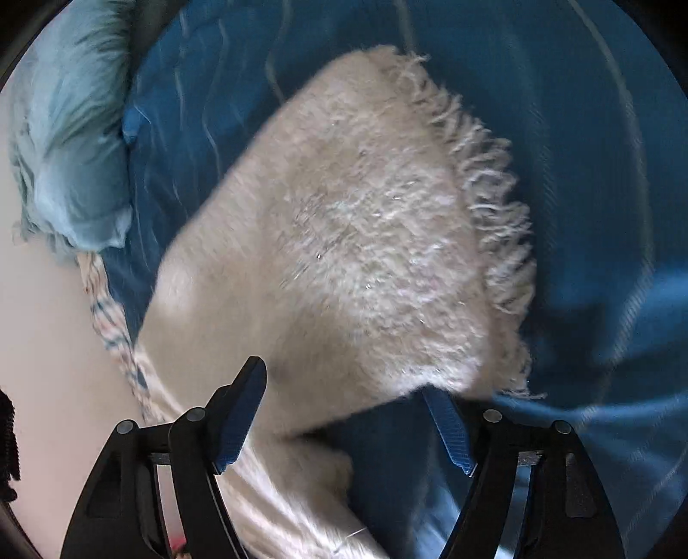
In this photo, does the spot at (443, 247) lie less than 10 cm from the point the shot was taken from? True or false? true
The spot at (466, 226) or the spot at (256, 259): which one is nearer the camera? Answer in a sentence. Comparing how far the spot at (466, 226) and the spot at (256, 259) are from the camera, the nearer is the spot at (466, 226).
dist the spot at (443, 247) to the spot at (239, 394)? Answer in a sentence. Measured point to point, the spot at (443, 247) and the spot at (239, 394) are 8.9 cm apart.
